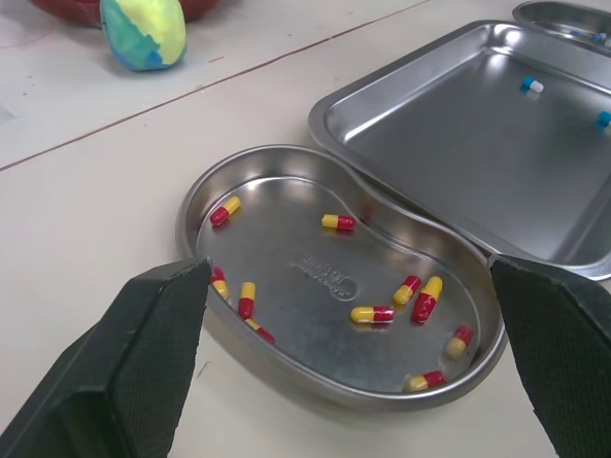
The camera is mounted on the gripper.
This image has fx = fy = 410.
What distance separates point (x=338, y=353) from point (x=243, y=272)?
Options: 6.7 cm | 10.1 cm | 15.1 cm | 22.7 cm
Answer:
6.7 cm
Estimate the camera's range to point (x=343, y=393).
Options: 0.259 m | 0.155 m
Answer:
0.155 m
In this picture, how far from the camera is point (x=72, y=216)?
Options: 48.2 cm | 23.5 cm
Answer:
23.5 cm
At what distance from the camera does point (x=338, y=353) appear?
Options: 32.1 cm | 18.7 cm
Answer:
18.7 cm
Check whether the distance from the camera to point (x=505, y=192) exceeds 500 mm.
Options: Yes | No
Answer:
No
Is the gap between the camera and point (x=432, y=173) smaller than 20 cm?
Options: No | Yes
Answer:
No
